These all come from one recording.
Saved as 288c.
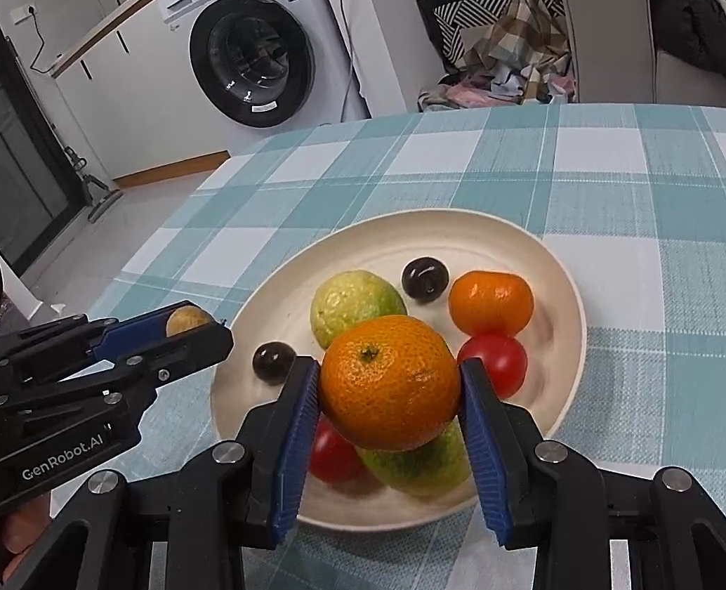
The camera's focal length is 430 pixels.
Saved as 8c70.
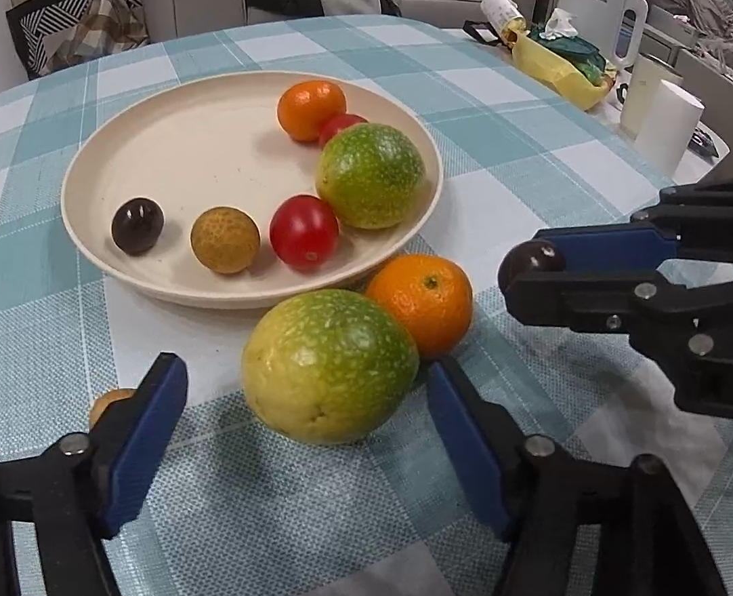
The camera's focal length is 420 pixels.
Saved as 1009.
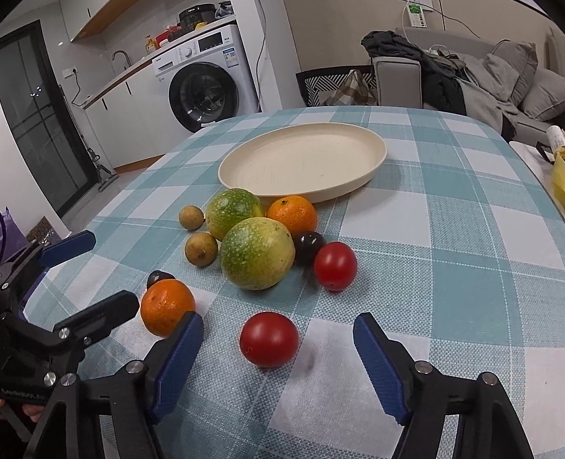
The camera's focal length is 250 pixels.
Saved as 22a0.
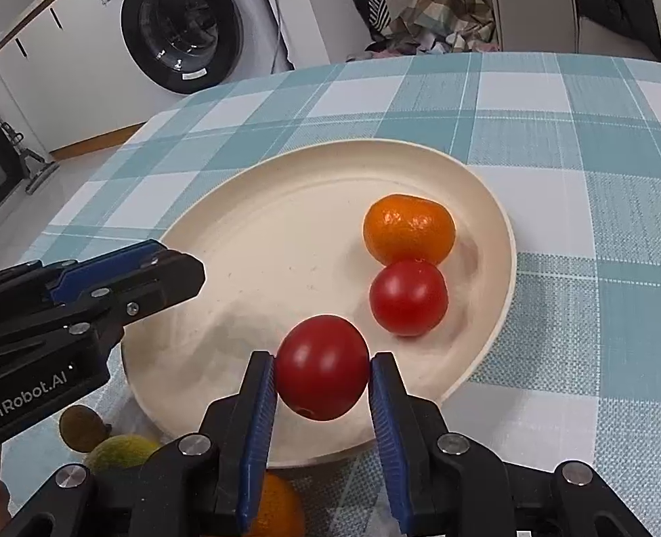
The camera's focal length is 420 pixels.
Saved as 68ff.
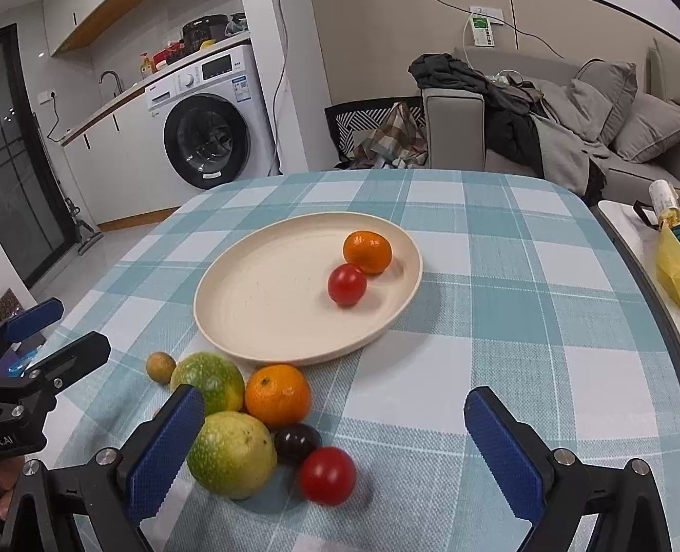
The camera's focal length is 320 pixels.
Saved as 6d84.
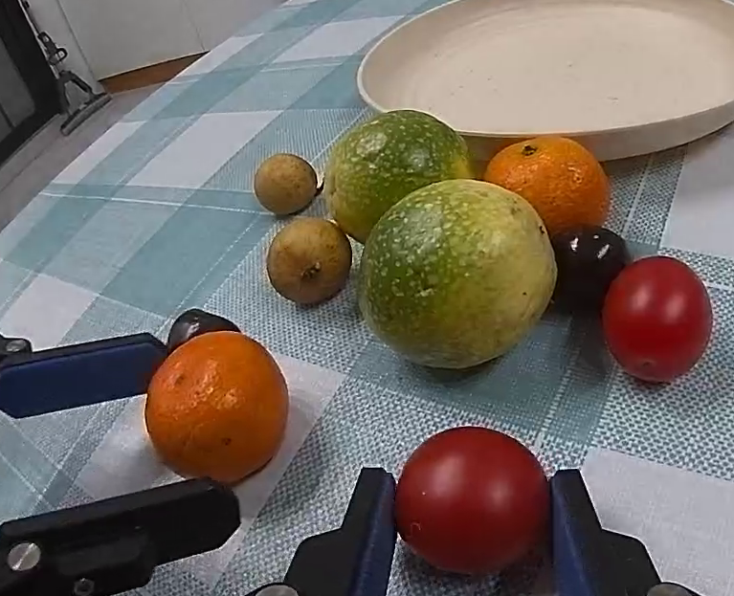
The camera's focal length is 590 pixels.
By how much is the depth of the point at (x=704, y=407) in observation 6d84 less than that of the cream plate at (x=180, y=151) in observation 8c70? 12.4 cm.
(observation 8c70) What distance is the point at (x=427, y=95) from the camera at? About 35.7 cm.
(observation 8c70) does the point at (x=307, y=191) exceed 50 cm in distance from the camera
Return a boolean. False
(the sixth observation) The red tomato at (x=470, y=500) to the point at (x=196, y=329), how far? About 10.8 cm.
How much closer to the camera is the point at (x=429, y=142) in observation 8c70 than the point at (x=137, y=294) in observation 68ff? 9.9 cm.
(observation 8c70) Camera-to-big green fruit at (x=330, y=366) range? About 12.2 cm.
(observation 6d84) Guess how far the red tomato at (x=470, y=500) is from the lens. About 10.4 cm.
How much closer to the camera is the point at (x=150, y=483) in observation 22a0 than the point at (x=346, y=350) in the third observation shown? 6.7 cm.
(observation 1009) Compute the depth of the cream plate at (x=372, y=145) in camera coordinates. About 28.9 cm.
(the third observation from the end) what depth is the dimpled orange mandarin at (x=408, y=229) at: About 17.8 cm.
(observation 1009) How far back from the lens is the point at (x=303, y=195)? About 21.4 cm.
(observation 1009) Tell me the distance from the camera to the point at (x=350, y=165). About 28.2 cm.
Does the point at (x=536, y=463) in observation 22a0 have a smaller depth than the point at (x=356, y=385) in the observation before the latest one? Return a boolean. True
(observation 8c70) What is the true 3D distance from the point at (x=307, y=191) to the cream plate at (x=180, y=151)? About 9.8 cm.
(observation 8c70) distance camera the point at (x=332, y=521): About 13.8 cm.
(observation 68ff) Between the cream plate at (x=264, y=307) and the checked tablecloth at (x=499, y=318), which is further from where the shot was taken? The cream plate.
